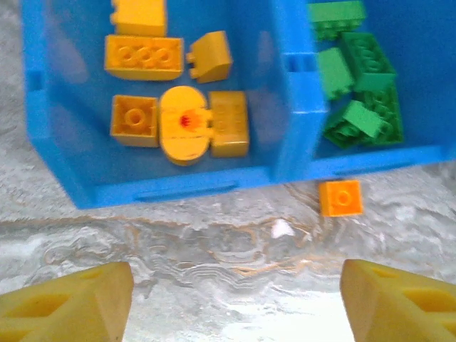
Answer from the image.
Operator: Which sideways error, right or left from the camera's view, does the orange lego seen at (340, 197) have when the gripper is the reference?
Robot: right
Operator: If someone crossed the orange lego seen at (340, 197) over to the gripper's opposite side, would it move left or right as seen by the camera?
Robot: left
